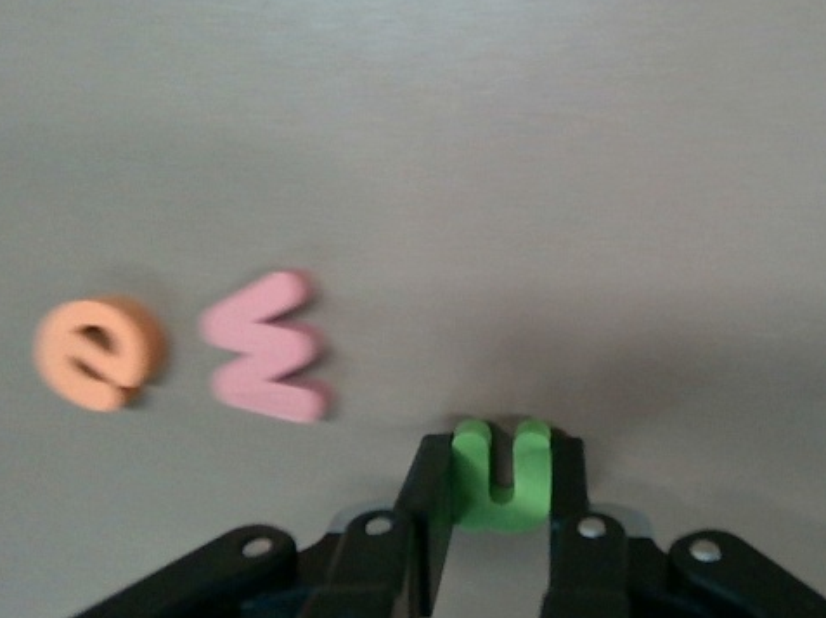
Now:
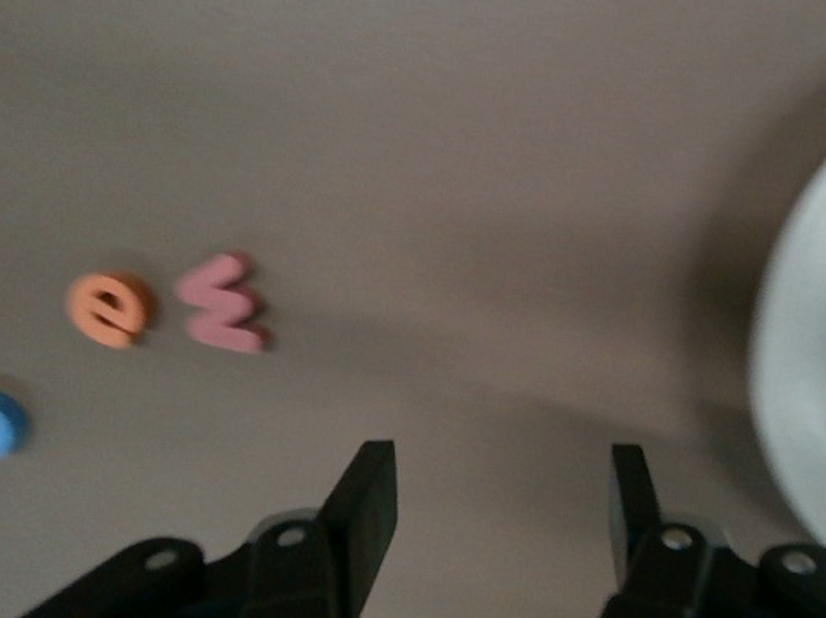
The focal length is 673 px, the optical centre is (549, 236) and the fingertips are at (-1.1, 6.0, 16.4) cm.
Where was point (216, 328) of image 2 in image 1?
[255, 384]
